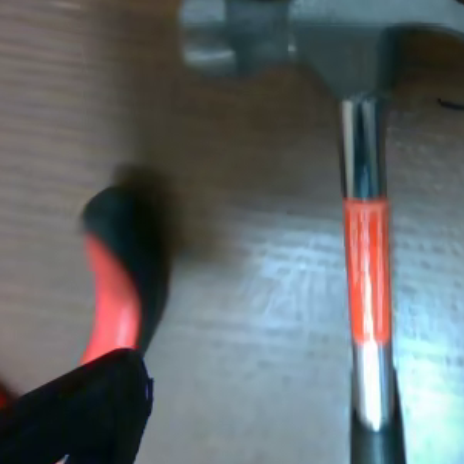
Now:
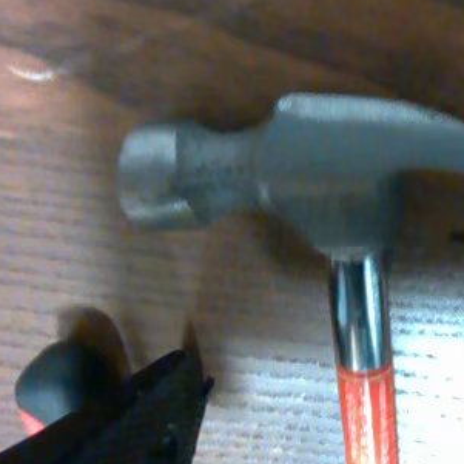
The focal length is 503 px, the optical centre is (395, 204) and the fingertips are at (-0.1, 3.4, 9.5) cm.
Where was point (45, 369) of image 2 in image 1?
[104, 204]
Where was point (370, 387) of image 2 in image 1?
[370, 215]
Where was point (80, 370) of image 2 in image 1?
[130, 212]
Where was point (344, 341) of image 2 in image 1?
[349, 174]
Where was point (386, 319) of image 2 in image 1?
[382, 161]
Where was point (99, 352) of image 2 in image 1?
[143, 201]
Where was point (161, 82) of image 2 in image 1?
out of view
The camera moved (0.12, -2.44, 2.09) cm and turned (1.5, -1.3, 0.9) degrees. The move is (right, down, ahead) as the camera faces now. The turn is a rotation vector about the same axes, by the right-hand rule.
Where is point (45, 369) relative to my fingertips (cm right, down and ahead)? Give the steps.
Match in image 1: (104, 204)
Lens distortion: small
Corrected for the turn = (104, 204) rotated by (-1.5, 1.3, -0.9) degrees = (119, 222)
Shift in y = 222 − 369 = -147 px
Pixels from centre = 222 − 204 = 18 px
Depth = (focal length × move down − pixels from centre × move ahead) ÷ shift = (503 × (-2.44) − 18 × 2.09) ÷ (-147) = (-1227.32 − 37.62) ÷ (-147) = -1264.94 ÷ (-147) = 8.6 cm
Right of the camera = (x − centre x) × depth ÷ focal length = (45 − 395) × 8.6 ÷ 503 = -6.0 cm
Down from the camera = (y − centre y) × depth ÷ focal length = (369 − 204) × 8.6 ÷ 503 = 2.8 cm
From the fingertips = (right, down, depth) − fingertips = (-6.0, 2.8, 8.6) − (-0.1, 3.4, 9.5) = (-5.9, -0.6, -0.9) cm
Between the fingers? no
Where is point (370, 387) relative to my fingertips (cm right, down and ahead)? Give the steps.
Match in image 1: (370, 215)
Lens distortion: small
Corrected for the turn = (370, 215) rotated by (-1.5, 1.3, -0.9) degrees = (382, 228)
Shift in y = 228 − 387 = -159 px
Pixels from centre = 228 − 204 = 24 px
Depth = (focal length × move down − pixels from centre × move ahead) ÷ shift = (503 × (-2.44) − 24 × 2.09) ÷ (-159) = (-1227.32 − 50.16) ÷ (-159) = -1277.48 ÷ (-159) = 8.0 cm
Right of the camera = (x − centre x) × depth ÷ focal length = (370 − 395) × 8.0 ÷ 503 = -0.4 cm
Down from the camera = (y − centre y) × depth ÷ focal length = (387 − 204) × 8.0 ÷ 503 = 2.9 cm
From the fingertips = (right, down, depth) − fingertips = (-0.4, 2.9, 8.0) − (-0.1, 3.4, 9.5) = (-0.3, -0.5, -1.5) cm
Between the fingers? maybe
